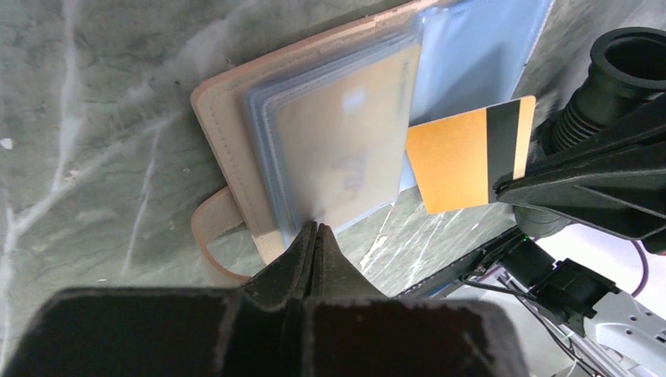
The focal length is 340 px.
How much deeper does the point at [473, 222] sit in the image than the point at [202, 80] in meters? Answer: approx. 0.262 m
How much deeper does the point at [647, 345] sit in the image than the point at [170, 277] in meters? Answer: approx. 0.252 m
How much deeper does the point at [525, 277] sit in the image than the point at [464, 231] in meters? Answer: approx. 0.157 m
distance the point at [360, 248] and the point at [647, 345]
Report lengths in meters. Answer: approx. 0.404 m
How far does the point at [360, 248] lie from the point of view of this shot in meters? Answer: approx. 0.224 m
